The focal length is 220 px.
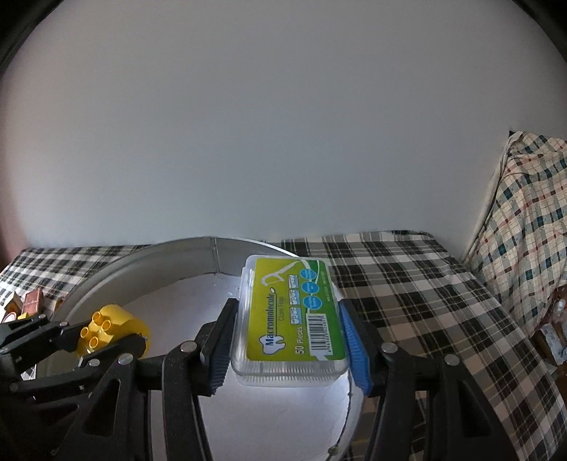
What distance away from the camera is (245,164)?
12.75 inches

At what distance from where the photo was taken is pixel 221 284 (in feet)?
0.828

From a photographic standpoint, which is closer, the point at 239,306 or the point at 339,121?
the point at 239,306

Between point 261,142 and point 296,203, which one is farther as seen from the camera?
point 296,203

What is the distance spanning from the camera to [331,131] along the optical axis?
1.011ft

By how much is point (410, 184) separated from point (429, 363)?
0.364 m

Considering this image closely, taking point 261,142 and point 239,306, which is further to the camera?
point 261,142

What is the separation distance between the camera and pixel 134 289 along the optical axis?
21.8 centimetres

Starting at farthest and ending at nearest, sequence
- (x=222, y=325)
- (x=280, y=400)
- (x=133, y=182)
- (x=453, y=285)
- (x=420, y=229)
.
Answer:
(x=420, y=229) > (x=133, y=182) > (x=453, y=285) > (x=280, y=400) > (x=222, y=325)

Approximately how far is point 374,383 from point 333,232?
335 mm

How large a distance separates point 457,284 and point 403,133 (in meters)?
0.255

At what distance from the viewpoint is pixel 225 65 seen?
0.832ft

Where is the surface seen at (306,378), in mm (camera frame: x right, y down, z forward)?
(10, 62, 79)

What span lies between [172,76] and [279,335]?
14.54 inches

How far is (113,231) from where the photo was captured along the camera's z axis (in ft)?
1.146

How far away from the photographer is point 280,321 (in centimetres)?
9.4

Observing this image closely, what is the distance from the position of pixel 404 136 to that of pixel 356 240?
20.2cm

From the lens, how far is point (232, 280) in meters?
0.258

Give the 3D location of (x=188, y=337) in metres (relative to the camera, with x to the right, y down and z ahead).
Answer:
(-0.094, 0.102, 0.185)

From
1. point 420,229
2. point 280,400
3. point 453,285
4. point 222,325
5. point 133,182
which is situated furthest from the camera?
point 420,229

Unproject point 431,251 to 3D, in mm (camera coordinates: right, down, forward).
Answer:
(270, 33, 343)

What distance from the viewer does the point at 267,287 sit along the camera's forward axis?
0.111m

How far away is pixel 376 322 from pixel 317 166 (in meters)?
0.237
